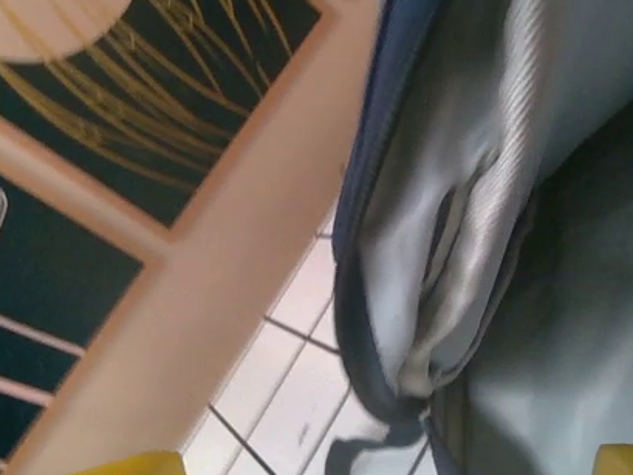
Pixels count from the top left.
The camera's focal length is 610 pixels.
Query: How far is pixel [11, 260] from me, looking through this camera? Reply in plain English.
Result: Looks like 23.7 inches.
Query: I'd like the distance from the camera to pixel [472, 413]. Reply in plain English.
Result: Estimated at 9.9 inches.
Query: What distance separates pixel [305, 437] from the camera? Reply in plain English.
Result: The camera is 17.4 inches from pixel [305, 437].
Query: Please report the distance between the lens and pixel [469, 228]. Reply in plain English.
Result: About 4.4 inches from the camera.
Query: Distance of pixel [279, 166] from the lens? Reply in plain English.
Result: Roughly 27.6 inches.
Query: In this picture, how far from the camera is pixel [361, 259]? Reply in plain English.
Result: Close to 4.5 inches.
